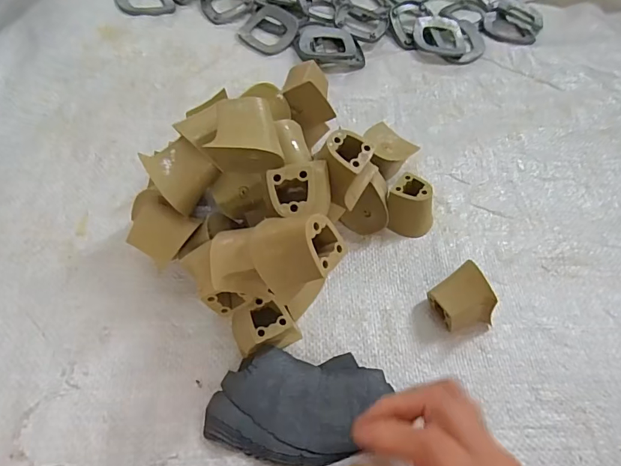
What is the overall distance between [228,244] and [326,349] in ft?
0.367

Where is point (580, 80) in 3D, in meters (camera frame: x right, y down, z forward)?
(0.302, -0.170, 0.487)

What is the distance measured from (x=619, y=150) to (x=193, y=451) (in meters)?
0.477

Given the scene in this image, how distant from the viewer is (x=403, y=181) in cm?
36.2

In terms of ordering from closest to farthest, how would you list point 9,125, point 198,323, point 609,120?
point 198,323, point 9,125, point 609,120

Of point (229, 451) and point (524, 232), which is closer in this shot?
point (229, 451)

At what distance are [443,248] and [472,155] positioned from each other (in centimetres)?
11.4

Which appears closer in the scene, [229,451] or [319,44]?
[229,451]

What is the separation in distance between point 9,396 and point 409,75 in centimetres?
45.5

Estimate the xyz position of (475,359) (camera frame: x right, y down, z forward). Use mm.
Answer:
(121, 93, 320)

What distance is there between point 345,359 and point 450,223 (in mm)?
156

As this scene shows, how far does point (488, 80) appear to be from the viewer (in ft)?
1.604

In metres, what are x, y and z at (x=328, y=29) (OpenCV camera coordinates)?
(0.021, -0.233, 0.498)

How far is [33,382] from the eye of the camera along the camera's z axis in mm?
287

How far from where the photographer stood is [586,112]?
1.523ft

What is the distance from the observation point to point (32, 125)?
410 mm

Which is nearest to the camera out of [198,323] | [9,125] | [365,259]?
[198,323]

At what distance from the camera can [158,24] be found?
486 millimetres

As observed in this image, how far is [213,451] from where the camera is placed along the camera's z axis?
0.275 m

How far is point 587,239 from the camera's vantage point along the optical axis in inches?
14.99

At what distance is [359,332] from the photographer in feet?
1.063

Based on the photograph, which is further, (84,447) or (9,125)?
(9,125)

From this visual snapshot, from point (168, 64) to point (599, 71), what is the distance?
1.569ft
